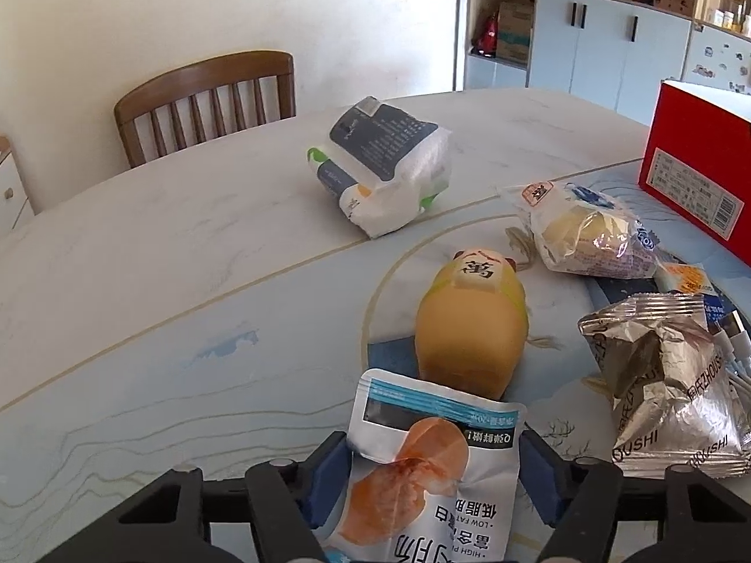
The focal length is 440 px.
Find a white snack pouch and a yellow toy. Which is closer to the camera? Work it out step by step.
White snack pouch: pixel (433, 473), depth ≈ 14.3 cm
Yellow toy: pixel (470, 327), depth ≈ 17.1 cm
Comparison: 14.3 < 17.1
Answer: white snack pouch
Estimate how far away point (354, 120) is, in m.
0.293
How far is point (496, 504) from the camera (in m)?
0.144
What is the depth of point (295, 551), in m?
0.064
